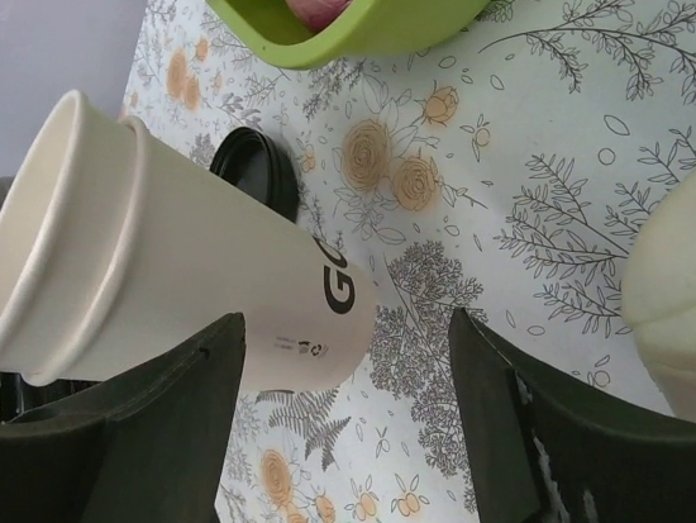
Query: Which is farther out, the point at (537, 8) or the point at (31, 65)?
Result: The point at (31, 65)
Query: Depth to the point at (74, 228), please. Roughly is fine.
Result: 5 in
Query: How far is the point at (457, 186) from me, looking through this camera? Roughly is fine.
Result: 9 in
